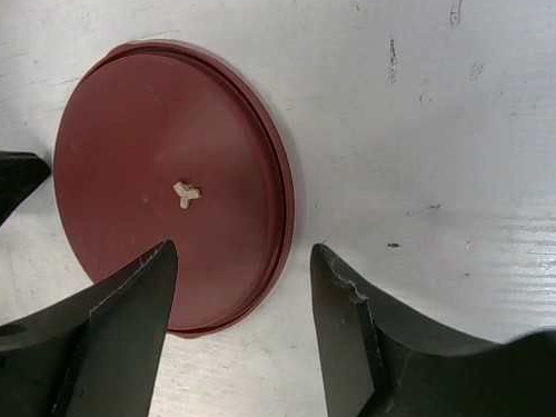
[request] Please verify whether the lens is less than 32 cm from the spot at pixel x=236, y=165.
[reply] yes
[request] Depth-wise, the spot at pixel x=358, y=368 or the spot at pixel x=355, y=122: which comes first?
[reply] Closer: the spot at pixel x=358, y=368
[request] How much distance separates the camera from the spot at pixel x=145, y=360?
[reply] The camera is 10.9 cm from the spot at pixel x=145, y=360.
